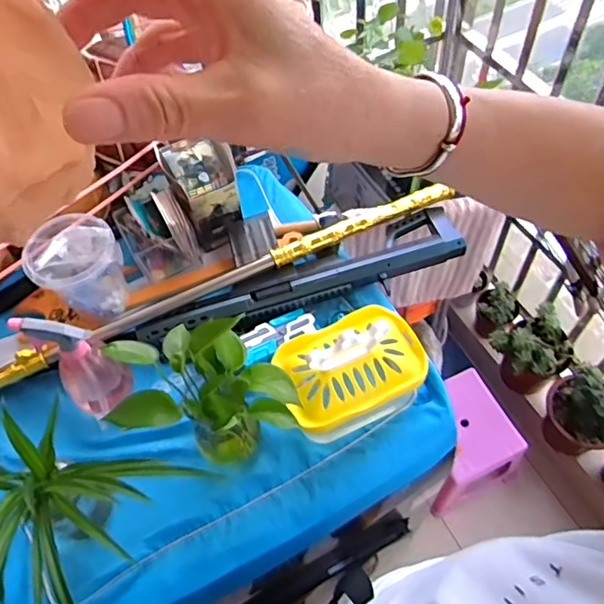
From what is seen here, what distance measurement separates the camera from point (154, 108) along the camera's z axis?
17.8 centimetres

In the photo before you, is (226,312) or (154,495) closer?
(154,495)

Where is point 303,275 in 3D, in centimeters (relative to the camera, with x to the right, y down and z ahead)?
(0.2, -3.9, 81.8)

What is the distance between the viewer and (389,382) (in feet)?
2.15

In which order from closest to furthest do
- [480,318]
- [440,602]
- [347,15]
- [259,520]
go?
[440,602] < [259,520] < [347,15] < [480,318]

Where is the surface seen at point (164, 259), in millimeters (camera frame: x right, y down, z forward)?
(-222, -68, 884)

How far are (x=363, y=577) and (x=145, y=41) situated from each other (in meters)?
0.49

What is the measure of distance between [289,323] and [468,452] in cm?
85.0

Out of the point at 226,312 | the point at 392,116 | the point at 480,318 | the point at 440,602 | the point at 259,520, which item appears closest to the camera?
the point at 392,116

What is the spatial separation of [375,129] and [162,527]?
0.61m

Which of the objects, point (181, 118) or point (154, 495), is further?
point (154, 495)

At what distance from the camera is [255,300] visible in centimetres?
80.2

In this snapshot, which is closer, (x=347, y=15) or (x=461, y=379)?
(x=347, y=15)

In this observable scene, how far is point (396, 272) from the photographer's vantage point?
823 mm

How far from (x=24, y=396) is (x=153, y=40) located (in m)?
0.68

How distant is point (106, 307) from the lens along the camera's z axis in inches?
32.42

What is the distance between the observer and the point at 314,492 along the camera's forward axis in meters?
0.67

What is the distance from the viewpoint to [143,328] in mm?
788

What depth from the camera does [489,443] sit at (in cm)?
139.6

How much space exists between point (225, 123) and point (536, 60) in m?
1.15

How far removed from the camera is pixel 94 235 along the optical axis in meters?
0.76

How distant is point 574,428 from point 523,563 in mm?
1114

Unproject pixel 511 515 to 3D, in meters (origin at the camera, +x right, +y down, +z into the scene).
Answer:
(0.556, 0.566, 1.453)
